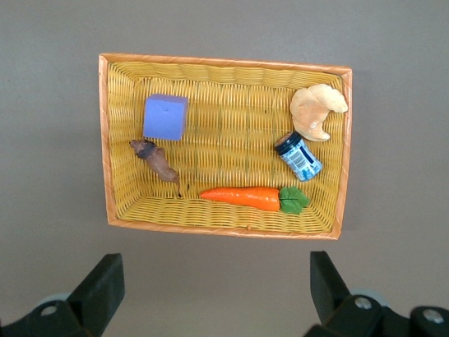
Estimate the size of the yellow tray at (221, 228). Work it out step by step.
Actual span ≈ 39.9 cm
Edge pixels: (101, 140), (349, 154)
Span in pixels = √((349 - 101)² + (154 - 140)²) = 248 px
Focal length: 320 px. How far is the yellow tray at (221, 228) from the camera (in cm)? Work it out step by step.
Depth = focal length · actual span / span in pixels = 320 · 39.9 / 248 = 51.5 cm
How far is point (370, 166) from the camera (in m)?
0.574
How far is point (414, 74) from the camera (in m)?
0.547
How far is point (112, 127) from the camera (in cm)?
51.6
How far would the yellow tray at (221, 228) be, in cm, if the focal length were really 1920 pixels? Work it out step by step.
Depth = focal length · actual span / span in pixels = 1920 · 39.9 / 248 = 308.9 cm
